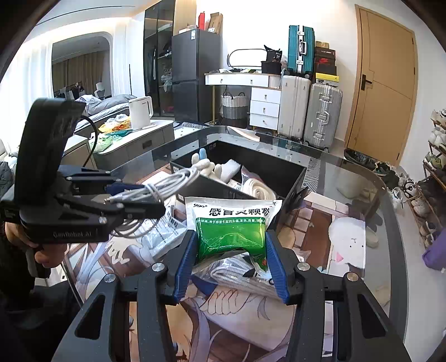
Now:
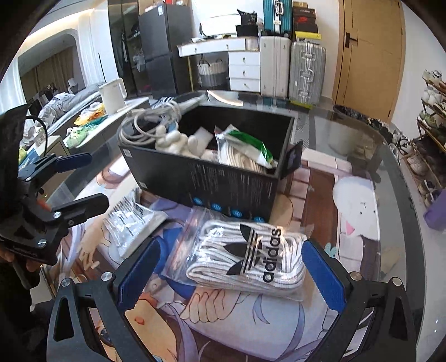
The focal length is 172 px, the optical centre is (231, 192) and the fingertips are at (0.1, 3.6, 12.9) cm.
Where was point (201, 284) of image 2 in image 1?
[221, 283]
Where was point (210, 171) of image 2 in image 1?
[237, 198]
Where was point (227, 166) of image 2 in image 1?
[249, 196]
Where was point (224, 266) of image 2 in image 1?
[241, 271]
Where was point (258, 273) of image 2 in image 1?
[266, 278]
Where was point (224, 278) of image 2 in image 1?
[240, 280]
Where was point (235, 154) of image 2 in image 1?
[253, 189]
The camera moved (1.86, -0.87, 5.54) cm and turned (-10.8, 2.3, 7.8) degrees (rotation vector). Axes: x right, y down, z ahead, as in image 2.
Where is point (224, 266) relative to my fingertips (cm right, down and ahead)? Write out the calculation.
Match in image 1: (241, 271)
Lens distortion: too large to triangulate
Depth: about 12.6 cm
Right of the camera: about -0.5 cm
Down from the camera: about 5.8 cm
Offset = (right, down, depth) - fingertips = (-0.5, 5.8, 12.6) - (0.1, 3.6, 12.9) = (-0.6, 2.2, -0.3) cm
Is that point where the fingertips would close? no
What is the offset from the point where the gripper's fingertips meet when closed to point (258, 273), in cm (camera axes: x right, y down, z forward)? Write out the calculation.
Match in image 1: (266, 278)
Lens distortion: significant, but it mostly cancels in the depth
Corrected for the turn = (266, 278) rotated by (10.8, -2.3, -7.8) degrees = (265, 236)
Parallax in y = 236 - 273 = -37 px
Pixels from centre = 236 - 192 = 44 px
Depth = (focal length * move down - pixels from centre * move ahead) / parallax = (172 * (-0.87) - 44 * 5.54) / (-37) = (-149.64 - 243.76) / (-37) = -393.4 / (-37) = 10.6 cm
Right of the camera: about 1.8 cm
Down from the camera: about 5.5 cm
Offset = (right, down, depth) - fingertips = (1.8, 5.5, 10.6) - (0.1, 3.6, 12.9) = (1.7, 1.9, -2.3) cm
Is that point where the fingertips would close? maybe
